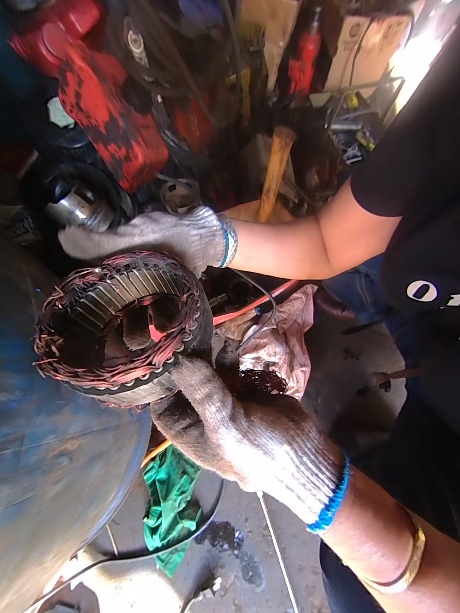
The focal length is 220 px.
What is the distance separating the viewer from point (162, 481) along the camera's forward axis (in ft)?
1.491

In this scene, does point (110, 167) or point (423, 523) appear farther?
point (110, 167)

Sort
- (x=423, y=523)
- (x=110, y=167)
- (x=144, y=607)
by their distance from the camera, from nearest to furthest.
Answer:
(x=423, y=523)
(x=144, y=607)
(x=110, y=167)

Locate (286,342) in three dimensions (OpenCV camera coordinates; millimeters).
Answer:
(146, 97, 560)

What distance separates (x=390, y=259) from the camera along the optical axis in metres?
0.225

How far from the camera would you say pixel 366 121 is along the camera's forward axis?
73.2 centimetres

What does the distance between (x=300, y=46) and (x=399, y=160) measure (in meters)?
0.960

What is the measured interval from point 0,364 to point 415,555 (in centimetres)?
34.2

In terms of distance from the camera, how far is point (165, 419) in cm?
17.2

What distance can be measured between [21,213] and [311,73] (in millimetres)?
1002

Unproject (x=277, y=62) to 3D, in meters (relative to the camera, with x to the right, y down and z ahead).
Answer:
(0.174, -0.863, 0.845)

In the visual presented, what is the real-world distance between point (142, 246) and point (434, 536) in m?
0.314

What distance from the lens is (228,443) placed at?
135 mm

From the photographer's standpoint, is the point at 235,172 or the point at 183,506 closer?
the point at 183,506

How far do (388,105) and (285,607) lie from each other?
1.276m

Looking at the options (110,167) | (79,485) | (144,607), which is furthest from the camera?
(110,167)

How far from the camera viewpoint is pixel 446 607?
0.356ft

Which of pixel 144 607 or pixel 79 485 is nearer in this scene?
pixel 79 485

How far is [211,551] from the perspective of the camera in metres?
0.436

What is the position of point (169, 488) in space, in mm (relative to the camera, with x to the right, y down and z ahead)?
(-130, 396, 450)

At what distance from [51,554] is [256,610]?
0.448 metres

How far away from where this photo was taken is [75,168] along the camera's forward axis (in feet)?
1.957

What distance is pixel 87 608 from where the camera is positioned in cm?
39.7
